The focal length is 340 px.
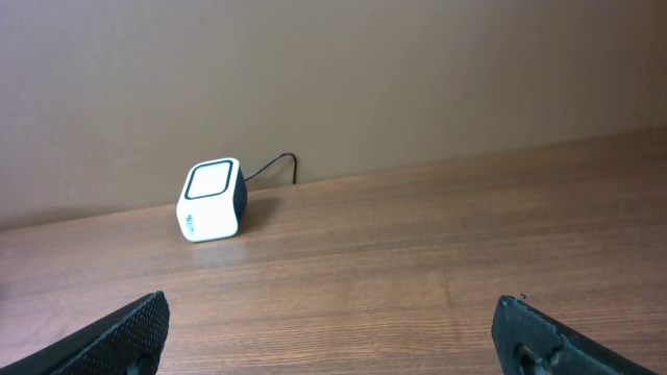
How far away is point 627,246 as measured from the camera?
342 mm

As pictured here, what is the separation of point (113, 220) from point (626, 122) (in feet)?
3.108

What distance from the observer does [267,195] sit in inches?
24.57

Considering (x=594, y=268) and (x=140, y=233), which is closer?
(x=594, y=268)

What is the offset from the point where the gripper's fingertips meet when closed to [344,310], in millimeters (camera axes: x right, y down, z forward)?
(14, 90, 244)

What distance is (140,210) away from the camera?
677 millimetres

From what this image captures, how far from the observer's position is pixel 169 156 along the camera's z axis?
643 millimetres

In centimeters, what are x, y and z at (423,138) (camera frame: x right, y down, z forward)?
(16.5, -8.5, 59.7)

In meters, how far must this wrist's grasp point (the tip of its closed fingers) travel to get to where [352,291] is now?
0.279

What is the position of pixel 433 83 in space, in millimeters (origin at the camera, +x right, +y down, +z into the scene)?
(169, -169, 556)

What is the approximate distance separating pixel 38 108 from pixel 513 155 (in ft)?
2.811

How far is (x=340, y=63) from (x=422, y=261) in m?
0.343

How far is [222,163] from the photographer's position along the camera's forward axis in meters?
0.566

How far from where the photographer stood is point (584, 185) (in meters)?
0.454

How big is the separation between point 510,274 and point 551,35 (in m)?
0.397

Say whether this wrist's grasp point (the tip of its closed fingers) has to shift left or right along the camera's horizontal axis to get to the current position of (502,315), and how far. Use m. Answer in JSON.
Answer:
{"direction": "right", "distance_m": 0.046}

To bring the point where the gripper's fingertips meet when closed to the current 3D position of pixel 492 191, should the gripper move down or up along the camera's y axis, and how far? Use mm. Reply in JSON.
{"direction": "up", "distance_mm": 28}

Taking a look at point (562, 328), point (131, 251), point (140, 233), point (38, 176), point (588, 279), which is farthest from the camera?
point (38, 176)

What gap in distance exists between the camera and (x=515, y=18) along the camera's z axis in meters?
0.506

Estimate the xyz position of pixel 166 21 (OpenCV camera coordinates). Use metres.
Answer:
(-0.263, -0.265, 0.537)

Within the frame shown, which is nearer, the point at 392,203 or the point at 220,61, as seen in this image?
the point at 392,203

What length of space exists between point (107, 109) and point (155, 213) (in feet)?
0.677

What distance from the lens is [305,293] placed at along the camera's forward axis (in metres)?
0.373

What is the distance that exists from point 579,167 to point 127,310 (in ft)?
1.952

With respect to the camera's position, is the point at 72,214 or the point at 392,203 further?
the point at 72,214

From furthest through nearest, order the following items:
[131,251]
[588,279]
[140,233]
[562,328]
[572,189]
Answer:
[140,233]
[131,251]
[572,189]
[588,279]
[562,328]

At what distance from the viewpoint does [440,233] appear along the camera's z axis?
0.421 metres
